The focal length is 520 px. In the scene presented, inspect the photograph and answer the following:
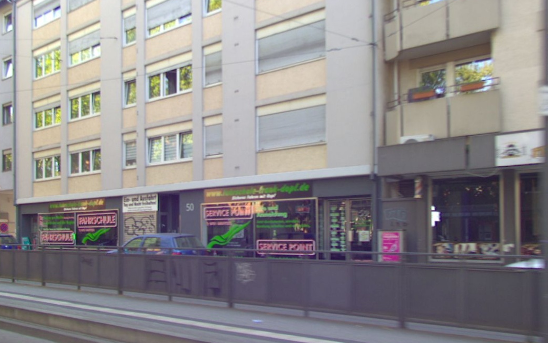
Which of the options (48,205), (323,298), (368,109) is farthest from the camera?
(48,205)

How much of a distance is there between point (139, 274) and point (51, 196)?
1988 cm

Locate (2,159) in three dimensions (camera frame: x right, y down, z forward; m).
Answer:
(-16.73, -0.81, 30.72)

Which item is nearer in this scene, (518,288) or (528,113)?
(518,288)

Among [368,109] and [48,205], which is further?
[48,205]

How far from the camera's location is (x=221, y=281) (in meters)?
8.48

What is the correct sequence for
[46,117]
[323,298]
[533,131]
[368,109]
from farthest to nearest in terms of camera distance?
[46,117], [368,109], [533,131], [323,298]

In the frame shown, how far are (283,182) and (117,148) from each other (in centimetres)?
952

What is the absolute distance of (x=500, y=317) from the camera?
20.1 ft

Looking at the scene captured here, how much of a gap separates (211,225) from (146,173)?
14.4ft

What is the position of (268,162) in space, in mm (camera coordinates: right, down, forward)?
(-243, -311, 19161)

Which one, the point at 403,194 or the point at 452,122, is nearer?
the point at 452,122

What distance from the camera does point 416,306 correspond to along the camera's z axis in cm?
672

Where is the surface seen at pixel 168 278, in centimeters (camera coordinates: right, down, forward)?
(-190, 185, 914)

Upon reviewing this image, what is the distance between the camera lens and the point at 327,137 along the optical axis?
58.5 feet

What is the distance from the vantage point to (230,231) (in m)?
20.4

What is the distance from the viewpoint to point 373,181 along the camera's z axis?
1687 cm

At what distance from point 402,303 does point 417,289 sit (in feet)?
0.82

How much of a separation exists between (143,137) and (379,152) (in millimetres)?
11074

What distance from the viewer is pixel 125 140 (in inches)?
940

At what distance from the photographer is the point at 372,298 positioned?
7.00 m

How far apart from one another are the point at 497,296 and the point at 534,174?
9.42 m

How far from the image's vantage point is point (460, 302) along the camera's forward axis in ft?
21.1
